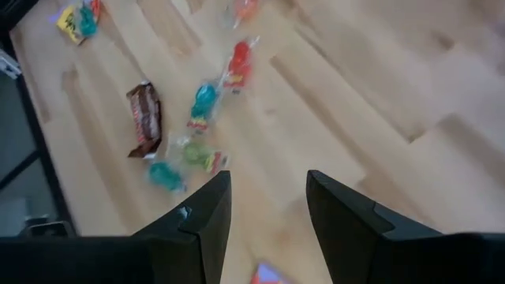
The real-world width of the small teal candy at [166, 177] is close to 22 millimetres.
